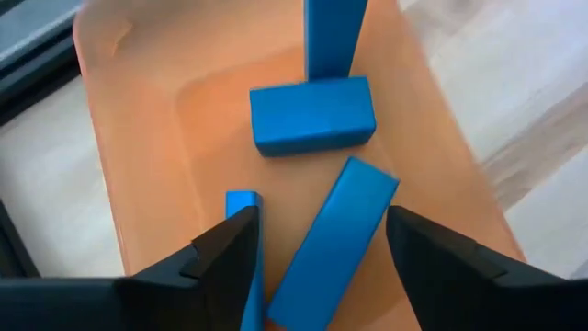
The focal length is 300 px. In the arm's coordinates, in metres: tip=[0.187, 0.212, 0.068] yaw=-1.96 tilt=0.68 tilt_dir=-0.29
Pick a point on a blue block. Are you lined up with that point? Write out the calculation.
Blue block: at (310, 116)
Where the gripper would land if lowered vertically: (324, 229)
Gap right in the image ≈ -0.004 m
Gap up in the image ≈ 0.055 m
Image right, in the arm's axes = (cos(yaw), sin(yaw)) = (cos(-1.96), sin(-1.96)) = (-0.379, -0.925)
Image up, in the arm's axes = (-sin(yaw), cos(yaw)) = (0.925, -0.379)
Move = gap right × image right + gap up × image up = -0.004 × (-0.379, -0.925) + 0.055 × (0.925, -0.379) = (0.052, -0.017) m
New position = tip + move = (0.187, 0.212) + (0.052, -0.017) = (0.239, 0.195) m
Distance to move = √(0.052² + (-0.017)²) = 0.055 m
Lined up (within 0.02 m)? 0.055 ≥ 0.02, so no
